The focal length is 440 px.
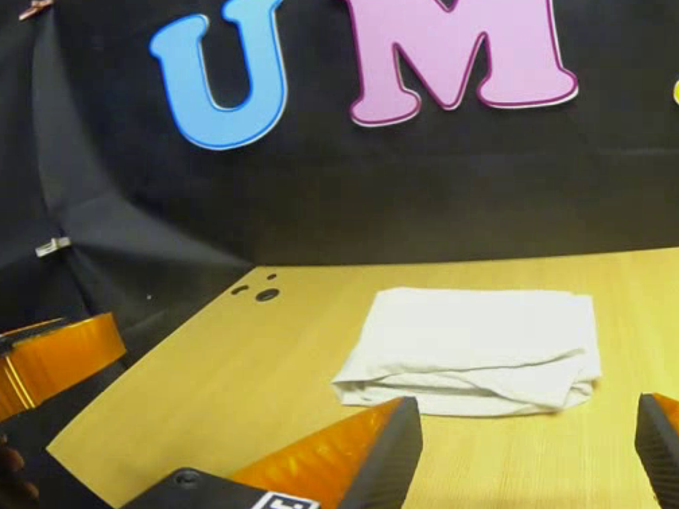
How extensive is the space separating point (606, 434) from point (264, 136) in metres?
0.76

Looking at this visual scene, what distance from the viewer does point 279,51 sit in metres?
0.69

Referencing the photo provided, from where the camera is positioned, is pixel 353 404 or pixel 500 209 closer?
pixel 353 404

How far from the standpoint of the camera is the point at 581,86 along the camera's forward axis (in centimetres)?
52.0

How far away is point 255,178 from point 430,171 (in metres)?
0.36

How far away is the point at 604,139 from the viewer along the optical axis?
1.805 ft

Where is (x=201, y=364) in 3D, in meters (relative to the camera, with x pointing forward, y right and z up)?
(0.719, -0.258, -0.212)

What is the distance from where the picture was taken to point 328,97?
70.4cm

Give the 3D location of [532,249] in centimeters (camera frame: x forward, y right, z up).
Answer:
(72.3, 34.7, 0.7)

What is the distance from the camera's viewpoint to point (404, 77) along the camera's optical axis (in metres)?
0.63

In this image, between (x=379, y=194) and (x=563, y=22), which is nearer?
(x=563, y=22)

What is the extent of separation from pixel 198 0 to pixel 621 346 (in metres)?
0.98

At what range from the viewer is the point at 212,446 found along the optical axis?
51.2 centimetres

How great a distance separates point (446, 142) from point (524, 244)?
25.6 cm

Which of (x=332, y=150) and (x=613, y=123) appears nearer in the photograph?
(x=613, y=123)

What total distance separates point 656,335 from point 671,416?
0.46 meters

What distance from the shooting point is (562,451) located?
34.9cm

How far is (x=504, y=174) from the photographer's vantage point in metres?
0.66

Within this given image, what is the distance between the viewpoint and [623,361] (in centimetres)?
42.8

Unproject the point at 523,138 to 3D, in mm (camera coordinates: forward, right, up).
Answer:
(607, 280, 209)

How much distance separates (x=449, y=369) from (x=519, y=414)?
111mm
